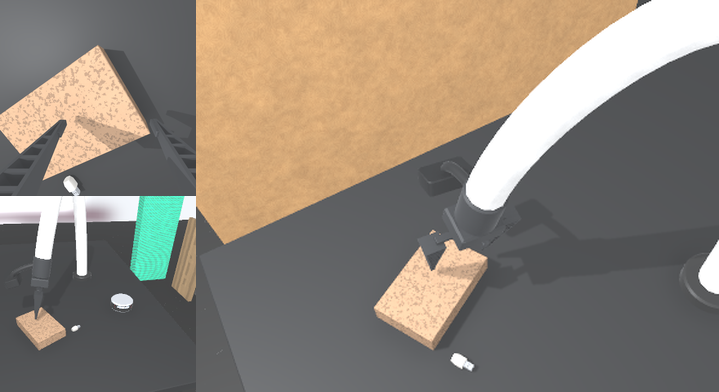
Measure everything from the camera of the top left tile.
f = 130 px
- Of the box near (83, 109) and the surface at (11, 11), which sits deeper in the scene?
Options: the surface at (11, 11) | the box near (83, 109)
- the surface at (11, 11)
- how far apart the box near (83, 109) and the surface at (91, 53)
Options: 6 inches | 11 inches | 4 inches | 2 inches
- 2 inches
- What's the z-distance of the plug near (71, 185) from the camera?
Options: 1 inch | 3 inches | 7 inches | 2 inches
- 7 inches
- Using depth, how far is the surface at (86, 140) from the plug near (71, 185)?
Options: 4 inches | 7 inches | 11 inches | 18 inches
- 4 inches
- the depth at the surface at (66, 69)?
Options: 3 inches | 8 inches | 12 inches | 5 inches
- 5 inches
